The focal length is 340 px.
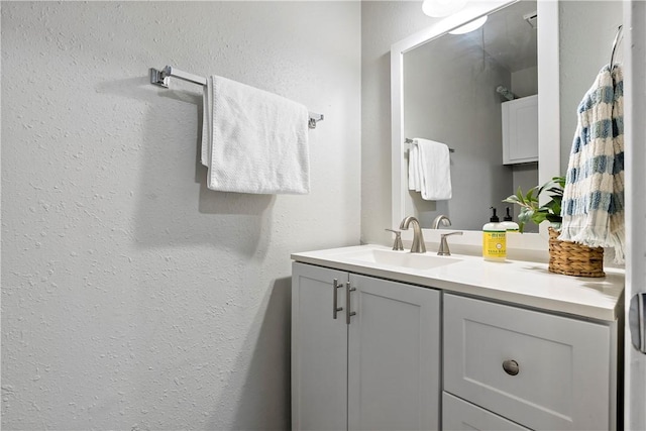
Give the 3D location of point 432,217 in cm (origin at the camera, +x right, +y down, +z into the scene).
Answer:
(45, 1, 141)

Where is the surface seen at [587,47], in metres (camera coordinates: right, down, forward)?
(0.78, -0.49, 1.01)

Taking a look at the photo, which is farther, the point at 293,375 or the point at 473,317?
the point at 293,375

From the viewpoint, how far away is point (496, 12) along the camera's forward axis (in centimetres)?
121

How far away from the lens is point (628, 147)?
0.29m

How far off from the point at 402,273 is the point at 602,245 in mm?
430

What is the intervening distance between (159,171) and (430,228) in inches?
40.3

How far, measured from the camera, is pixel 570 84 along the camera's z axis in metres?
1.03

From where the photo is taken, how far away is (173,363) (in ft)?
3.51

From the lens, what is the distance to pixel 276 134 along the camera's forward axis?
3.92 feet

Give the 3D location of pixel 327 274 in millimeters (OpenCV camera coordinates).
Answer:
(15, 192, 1117)

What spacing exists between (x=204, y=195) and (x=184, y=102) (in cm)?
30

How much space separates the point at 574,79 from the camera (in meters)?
1.03

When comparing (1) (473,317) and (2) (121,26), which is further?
(2) (121,26)

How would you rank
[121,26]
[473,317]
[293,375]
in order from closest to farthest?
[473,317]
[121,26]
[293,375]

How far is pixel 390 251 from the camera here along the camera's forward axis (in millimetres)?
1378

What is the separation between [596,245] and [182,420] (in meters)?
1.24

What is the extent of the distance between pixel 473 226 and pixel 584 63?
1.96 ft

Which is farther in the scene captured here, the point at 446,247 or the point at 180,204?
the point at 446,247

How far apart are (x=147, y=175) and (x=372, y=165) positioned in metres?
0.97

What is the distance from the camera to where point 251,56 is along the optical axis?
4.13ft

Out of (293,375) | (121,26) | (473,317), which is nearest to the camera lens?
(473,317)

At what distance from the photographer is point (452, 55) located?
1343mm
